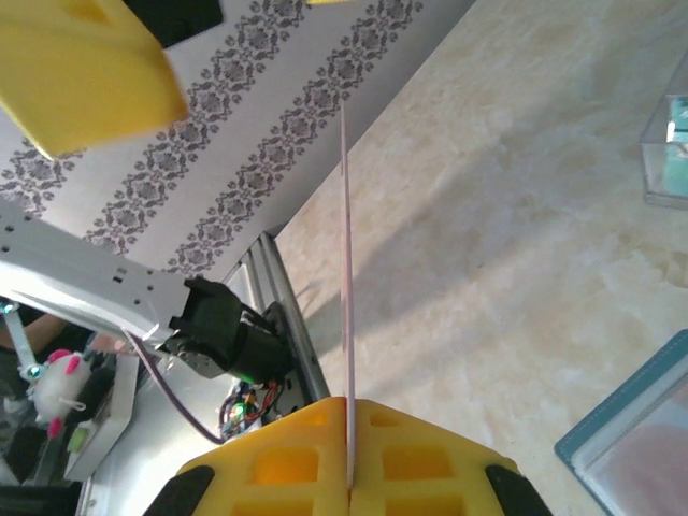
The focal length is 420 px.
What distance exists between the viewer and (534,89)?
0.435 metres

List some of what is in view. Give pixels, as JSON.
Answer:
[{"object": "clear box", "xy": [667, 139]}]

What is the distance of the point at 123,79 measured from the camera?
7.6cm

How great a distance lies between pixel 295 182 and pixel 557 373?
0.566m

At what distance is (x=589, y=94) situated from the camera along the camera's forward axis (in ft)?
1.243

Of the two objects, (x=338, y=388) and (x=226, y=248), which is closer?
(x=338, y=388)

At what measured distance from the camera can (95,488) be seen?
755 mm

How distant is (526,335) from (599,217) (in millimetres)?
104

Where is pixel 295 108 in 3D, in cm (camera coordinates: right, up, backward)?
(-8.1, 25.3, -69.2)

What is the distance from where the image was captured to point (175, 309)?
417 millimetres

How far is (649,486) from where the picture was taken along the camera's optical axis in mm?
207

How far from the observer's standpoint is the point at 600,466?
22.7 centimetres

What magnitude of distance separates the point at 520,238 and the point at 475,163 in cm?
12.2

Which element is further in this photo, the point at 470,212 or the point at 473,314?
the point at 470,212

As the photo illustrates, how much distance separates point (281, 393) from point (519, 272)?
28.8cm

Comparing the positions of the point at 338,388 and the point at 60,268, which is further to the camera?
the point at 338,388

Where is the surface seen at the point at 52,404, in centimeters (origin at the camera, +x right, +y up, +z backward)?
(-52.7, -25.6, -75.4)

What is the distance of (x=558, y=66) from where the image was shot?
0.426m
